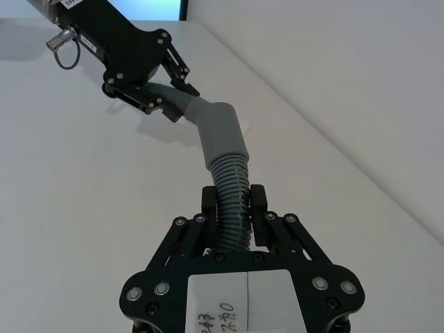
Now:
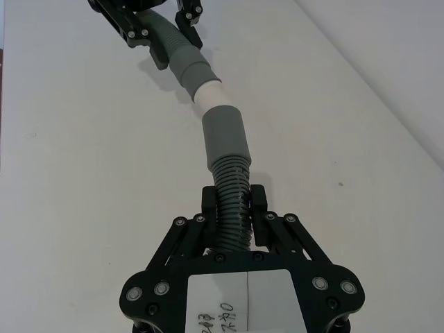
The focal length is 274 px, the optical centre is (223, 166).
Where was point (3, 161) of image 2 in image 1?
out of view
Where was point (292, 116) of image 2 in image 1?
hidden
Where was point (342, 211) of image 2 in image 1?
hidden
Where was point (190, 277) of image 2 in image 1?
on the gripper
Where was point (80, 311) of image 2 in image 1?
out of view
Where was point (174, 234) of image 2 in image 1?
on the gripper
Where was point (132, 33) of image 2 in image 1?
moved
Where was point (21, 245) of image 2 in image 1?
out of view
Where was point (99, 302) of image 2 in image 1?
out of view
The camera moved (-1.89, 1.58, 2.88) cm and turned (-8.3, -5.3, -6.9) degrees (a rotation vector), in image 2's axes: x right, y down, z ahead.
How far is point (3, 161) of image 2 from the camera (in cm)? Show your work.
In image 1: out of view, so can't triangulate
Depth: about 22.8 cm
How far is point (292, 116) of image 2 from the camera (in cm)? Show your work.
In image 1: hidden, so can't triangulate
Depth: about 29.2 cm
